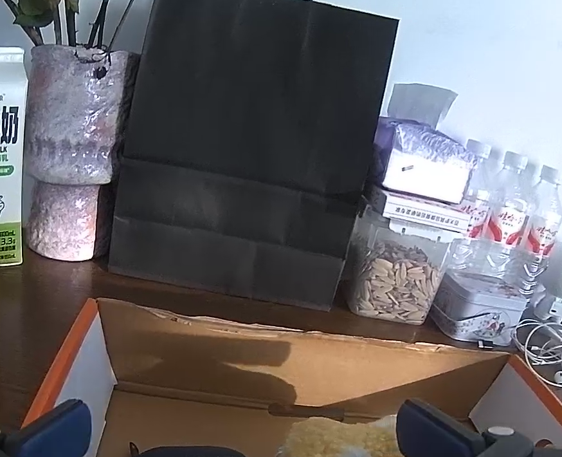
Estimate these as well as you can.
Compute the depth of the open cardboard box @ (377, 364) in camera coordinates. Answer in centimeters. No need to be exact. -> 34 centimeters.
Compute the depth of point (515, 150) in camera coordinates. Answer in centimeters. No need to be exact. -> 61 centimeters.
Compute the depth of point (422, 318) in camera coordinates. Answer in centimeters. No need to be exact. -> 54 centimeters.
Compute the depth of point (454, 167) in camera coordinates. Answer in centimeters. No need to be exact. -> 48 centimeters.
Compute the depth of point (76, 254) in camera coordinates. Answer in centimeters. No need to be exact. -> 51 centimeters.
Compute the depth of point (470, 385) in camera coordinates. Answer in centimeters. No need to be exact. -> 35 centimeters.
